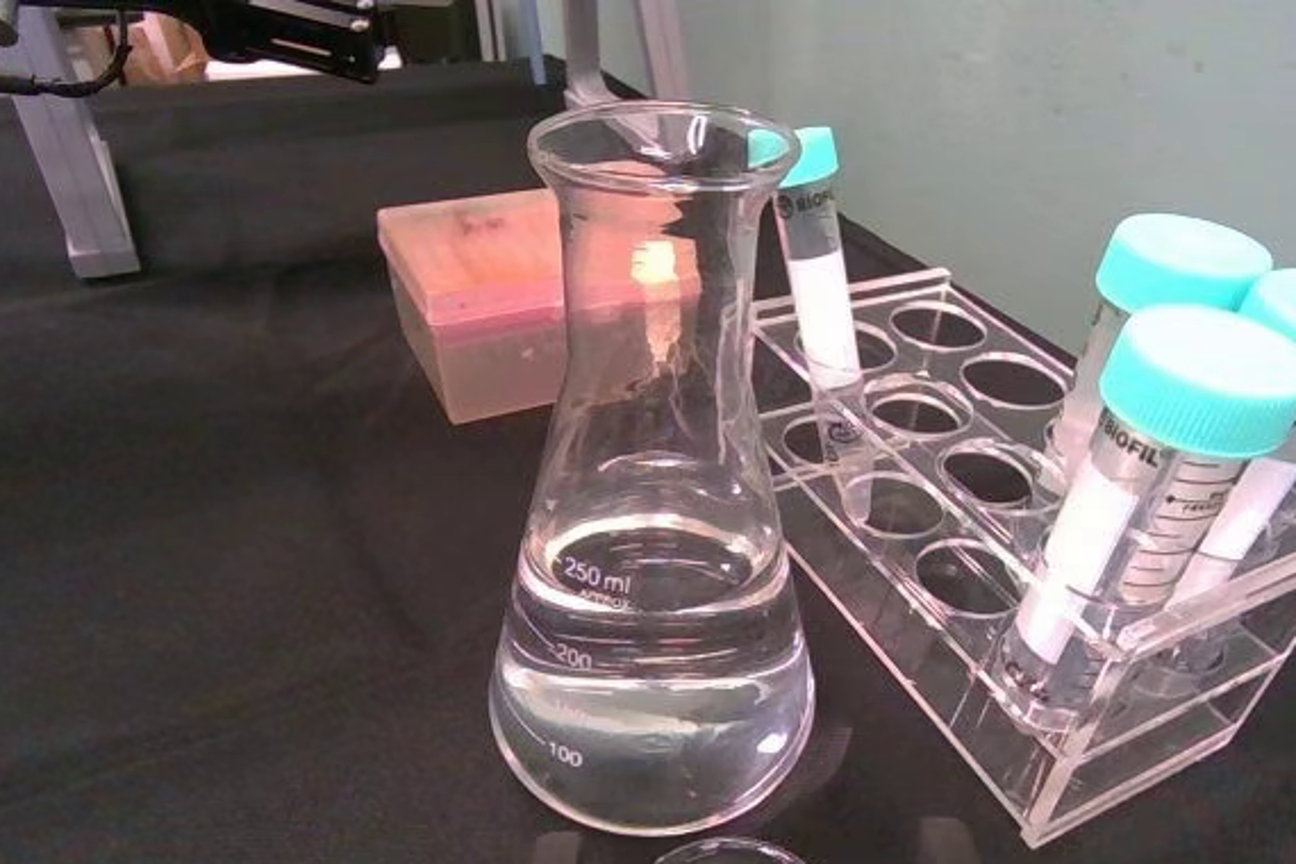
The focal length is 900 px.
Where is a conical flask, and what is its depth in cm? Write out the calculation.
Position in the image: (653, 571)
Opposite edges: (652, 101), (652, 837)
Apparent span = 837 − 101 = 736 px
Physical span ≈ 15.7 cm
Depth = focal length × physical span / apparent span = 900 × 15.7 / 736 = 19.2 cm
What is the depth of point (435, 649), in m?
0.259
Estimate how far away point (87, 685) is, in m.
0.243
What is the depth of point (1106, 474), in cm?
17.8
